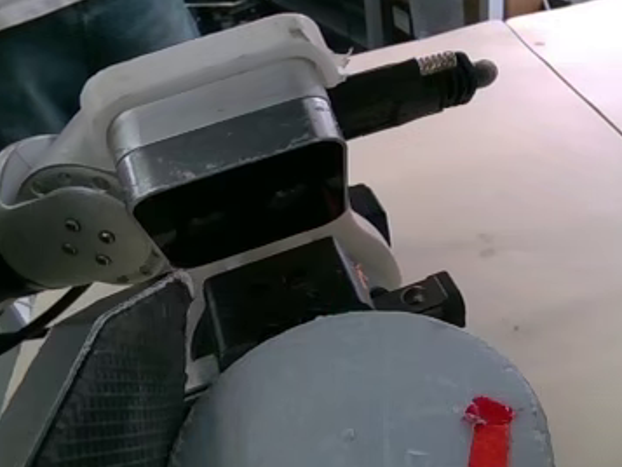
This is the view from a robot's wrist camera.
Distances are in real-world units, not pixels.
Any idea how far the spot at (286, 105) is from the spot at (412, 72)?
Answer: Looks like 6.0 cm.
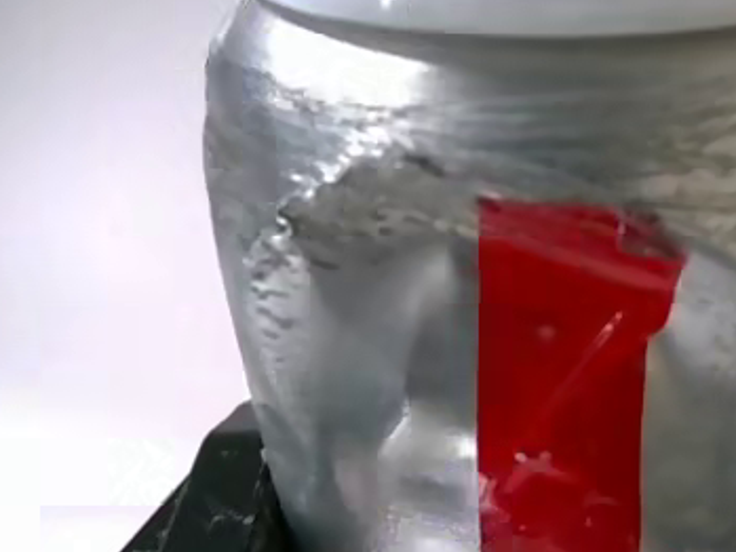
Any idea how far the spot at (372, 167) is from the spot at (412, 110)?
Answer: Looks like 0.5 cm.
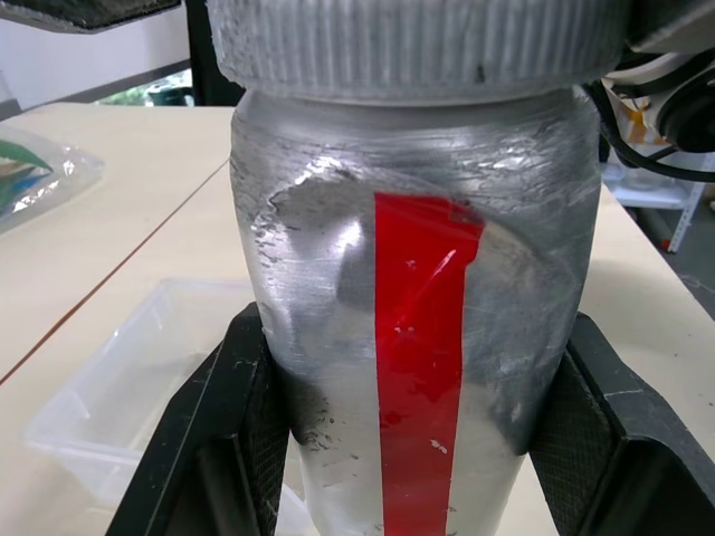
Any idea how far the spot at (531, 405) is from the spot at (482, 467)?
Answer: Looks like 1.4 cm.
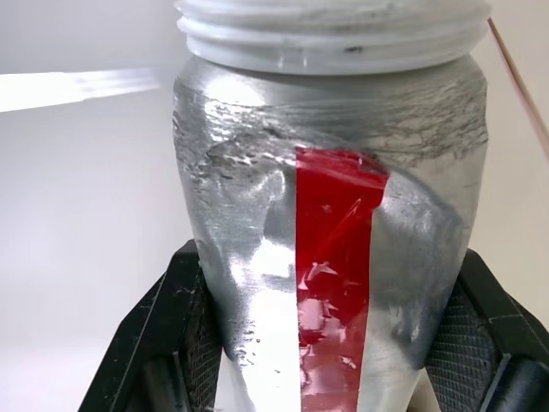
Any idea how far the spot at (259, 274) is from the spot at (189, 125)?
Answer: Looks like 2.7 cm.
